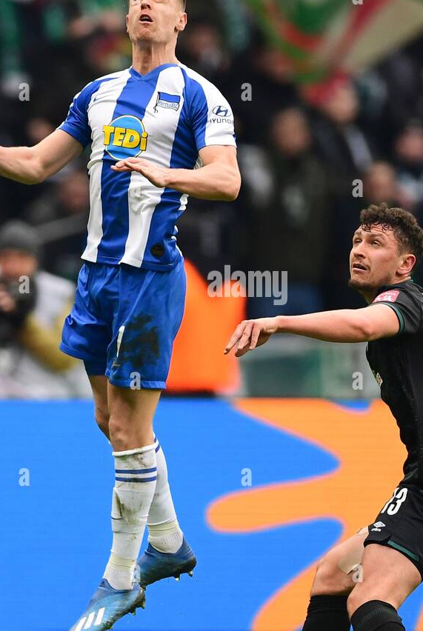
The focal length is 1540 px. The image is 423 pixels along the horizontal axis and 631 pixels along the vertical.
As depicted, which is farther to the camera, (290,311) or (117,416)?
(290,311)

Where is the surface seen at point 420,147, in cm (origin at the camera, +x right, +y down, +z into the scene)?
(161, -130, 1183)

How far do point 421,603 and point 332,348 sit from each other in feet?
5.68

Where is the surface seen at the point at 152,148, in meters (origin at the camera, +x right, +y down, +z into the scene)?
(-0.24, -0.69, 6.35)

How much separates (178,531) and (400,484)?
45.5 inches

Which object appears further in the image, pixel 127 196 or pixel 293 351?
pixel 293 351

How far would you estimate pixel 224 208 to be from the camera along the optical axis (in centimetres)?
1160

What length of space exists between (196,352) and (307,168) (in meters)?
2.50

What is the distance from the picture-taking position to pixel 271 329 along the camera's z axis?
17.0 ft

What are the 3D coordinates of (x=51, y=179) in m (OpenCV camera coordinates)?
(-1.21, -1.03, 11.71)

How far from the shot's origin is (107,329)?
6484 millimetres

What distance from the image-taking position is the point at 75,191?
1143 centimetres

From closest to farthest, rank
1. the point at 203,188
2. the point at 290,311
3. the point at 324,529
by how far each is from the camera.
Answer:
1. the point at 203,188
2. the point at 324,529
3. the point at 290,311

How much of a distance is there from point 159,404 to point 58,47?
3.90 m

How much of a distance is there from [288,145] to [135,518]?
5315 mm

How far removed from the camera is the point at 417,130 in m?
11.9

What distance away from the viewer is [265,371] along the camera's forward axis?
382 inches

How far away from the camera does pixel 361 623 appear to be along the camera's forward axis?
581 cm

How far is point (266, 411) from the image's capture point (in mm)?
9228

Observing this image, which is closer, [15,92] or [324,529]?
[324,529]

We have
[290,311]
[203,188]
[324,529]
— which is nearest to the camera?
[203,188]

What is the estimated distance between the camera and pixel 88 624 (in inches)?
241

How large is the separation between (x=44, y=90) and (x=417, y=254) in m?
6.17
